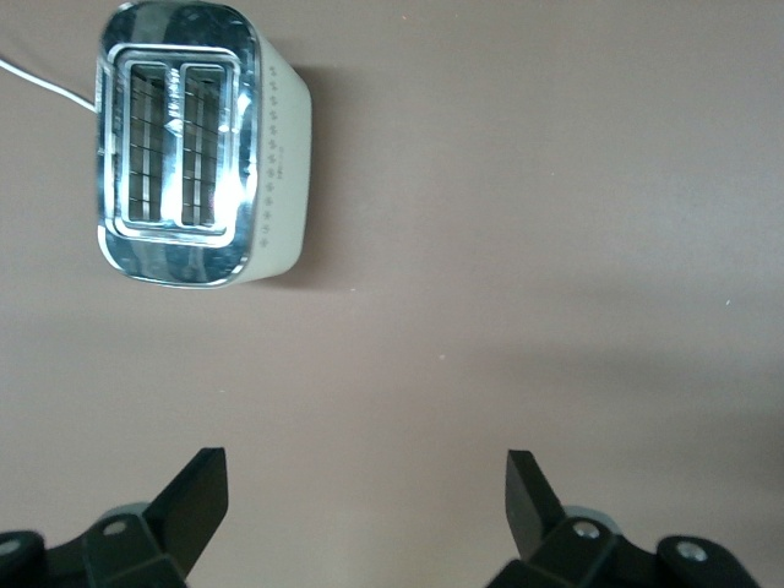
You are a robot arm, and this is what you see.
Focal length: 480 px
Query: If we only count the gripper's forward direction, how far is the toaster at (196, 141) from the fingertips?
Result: Close to 30.0cm.
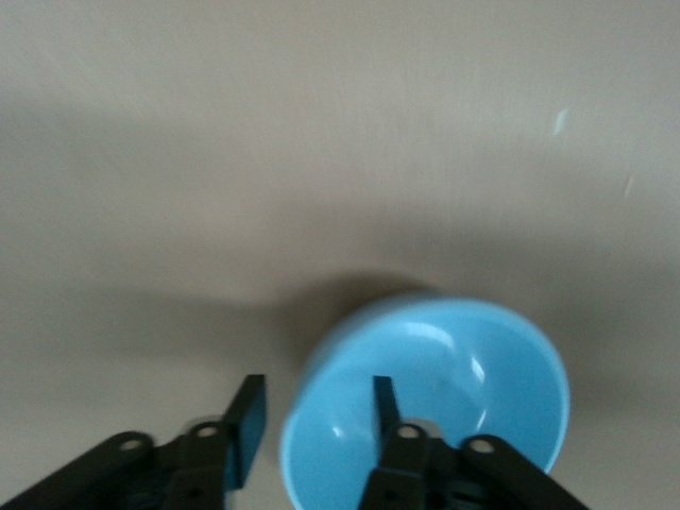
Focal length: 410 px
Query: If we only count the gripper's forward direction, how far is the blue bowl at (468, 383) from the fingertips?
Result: Close to 5.2cm.
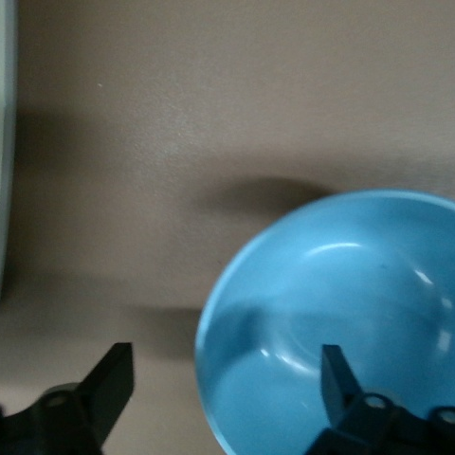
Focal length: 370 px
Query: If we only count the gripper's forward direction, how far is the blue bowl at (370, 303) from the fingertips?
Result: Close to 1.3cm.
